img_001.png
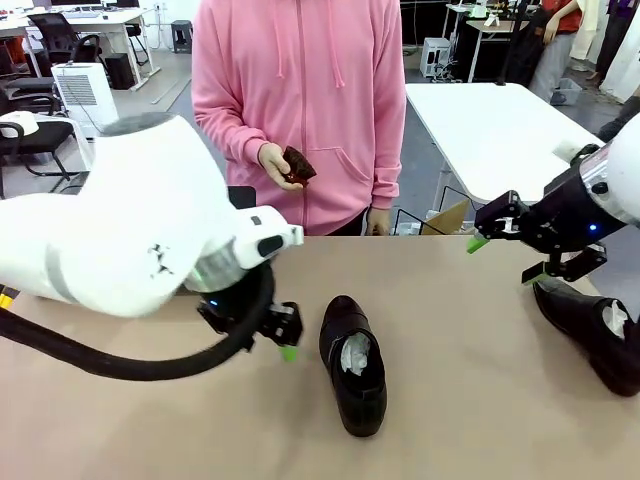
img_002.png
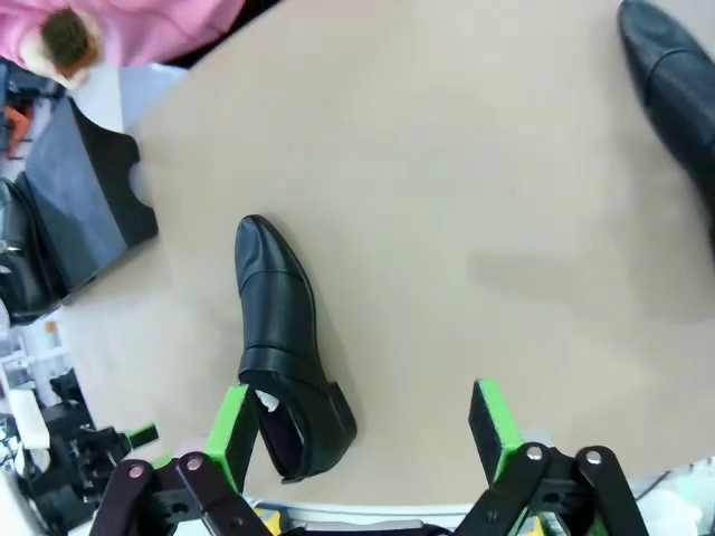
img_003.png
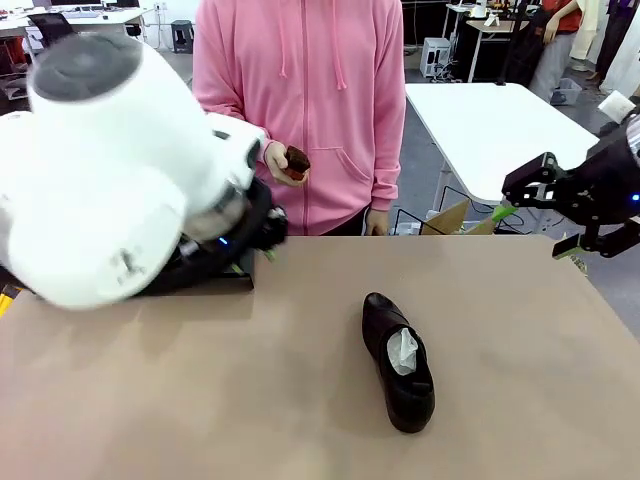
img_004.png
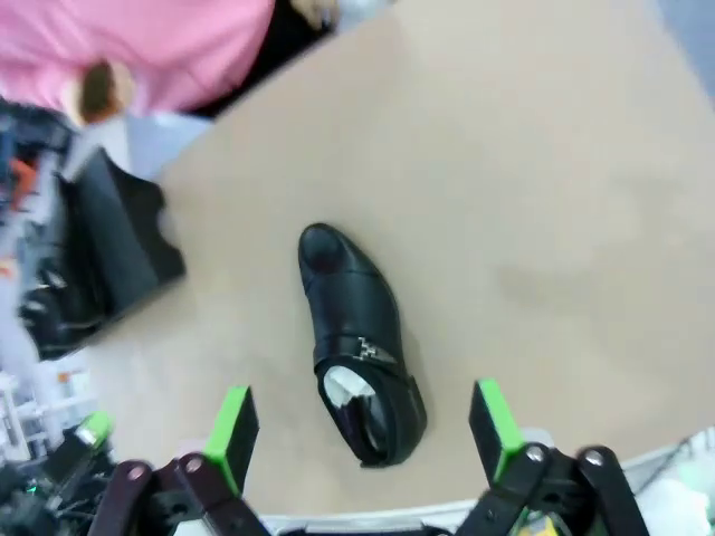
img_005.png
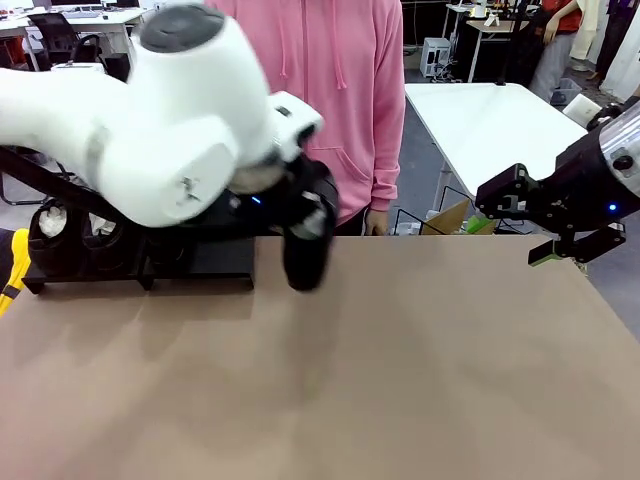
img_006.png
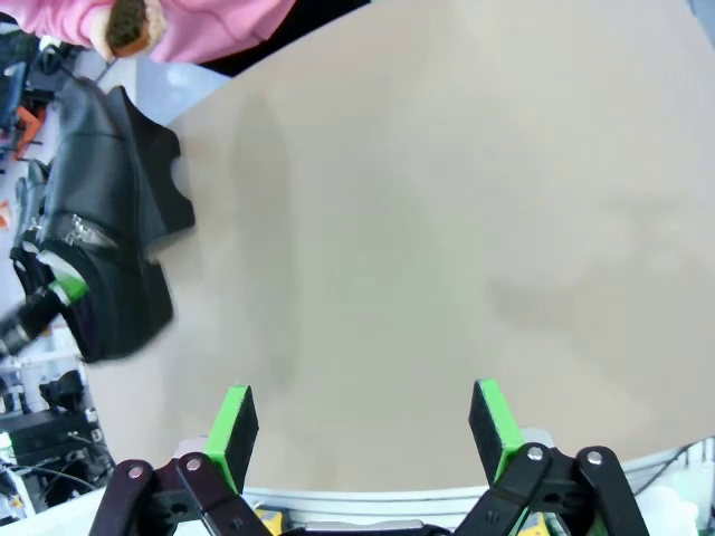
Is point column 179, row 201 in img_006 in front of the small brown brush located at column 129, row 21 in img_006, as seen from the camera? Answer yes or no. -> No
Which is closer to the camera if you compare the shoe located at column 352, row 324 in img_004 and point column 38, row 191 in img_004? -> shoe located at column 352, row 324 in img_004
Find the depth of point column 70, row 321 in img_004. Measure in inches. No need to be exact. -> 21
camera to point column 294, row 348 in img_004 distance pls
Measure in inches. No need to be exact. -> 20
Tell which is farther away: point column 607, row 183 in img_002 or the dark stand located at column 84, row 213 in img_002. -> dark stand located at column 84, row 213 in img_002
